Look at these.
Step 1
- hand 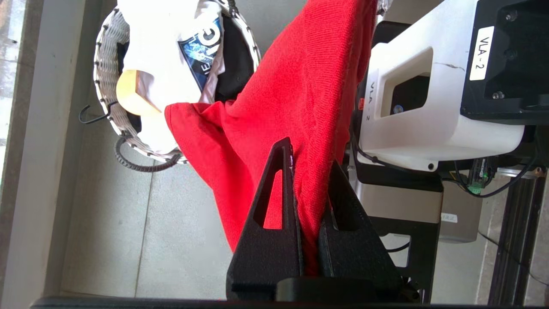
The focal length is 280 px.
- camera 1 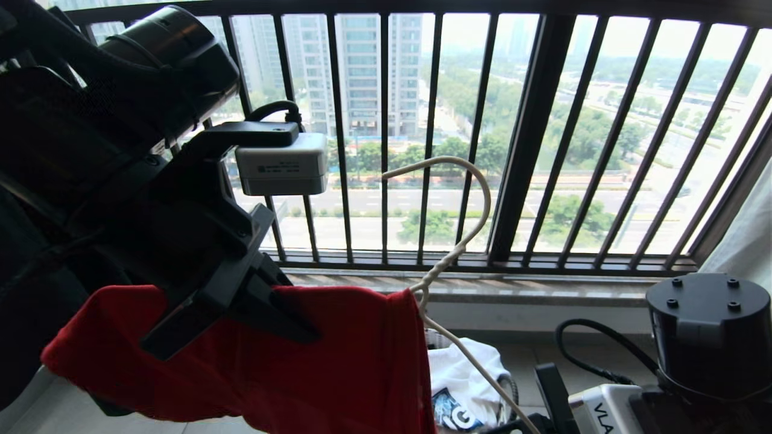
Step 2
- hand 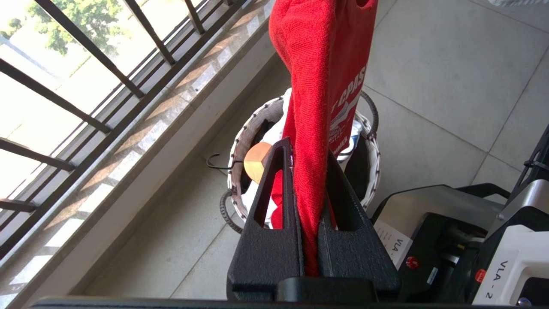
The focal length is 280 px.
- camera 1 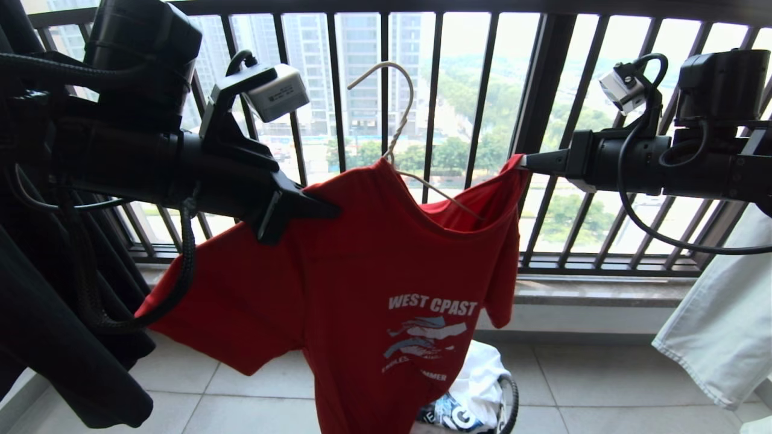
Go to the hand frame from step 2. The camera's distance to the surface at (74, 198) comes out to 771 mm.
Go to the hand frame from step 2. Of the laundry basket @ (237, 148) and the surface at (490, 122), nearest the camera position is the laundry basket @ (237, 148).
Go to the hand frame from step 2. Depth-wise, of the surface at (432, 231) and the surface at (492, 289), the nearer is the surface at (492, 289).
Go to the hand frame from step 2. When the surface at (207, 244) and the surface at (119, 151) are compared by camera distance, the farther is the surface at (207, 244).
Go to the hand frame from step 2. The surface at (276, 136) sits 705 mm from the camera.
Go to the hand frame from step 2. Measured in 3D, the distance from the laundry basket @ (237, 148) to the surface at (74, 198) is 482 mm.
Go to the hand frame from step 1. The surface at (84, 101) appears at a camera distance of 887 mm.
